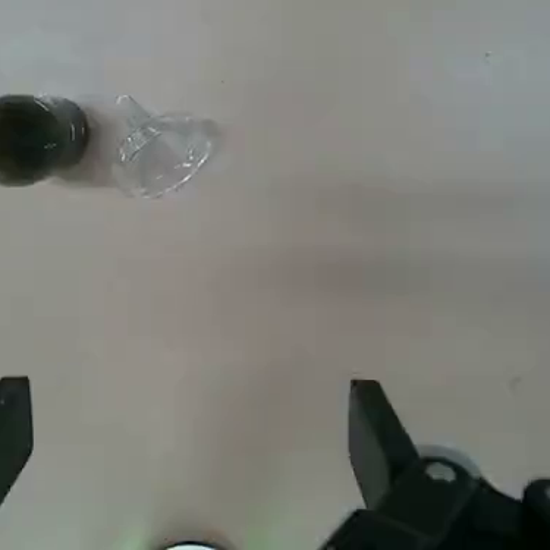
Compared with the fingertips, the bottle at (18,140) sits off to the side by 6.8 inches to the left.
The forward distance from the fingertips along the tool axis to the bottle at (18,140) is 13.2 inches.
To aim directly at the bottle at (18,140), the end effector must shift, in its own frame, up.
